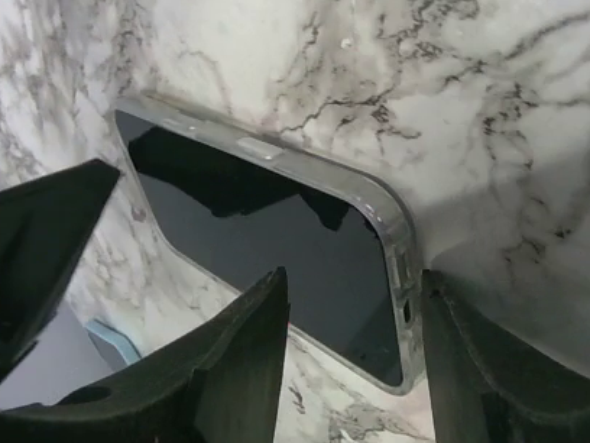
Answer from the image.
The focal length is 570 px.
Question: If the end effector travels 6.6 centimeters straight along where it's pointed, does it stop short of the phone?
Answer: No

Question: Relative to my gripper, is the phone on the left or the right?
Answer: Easy: left.

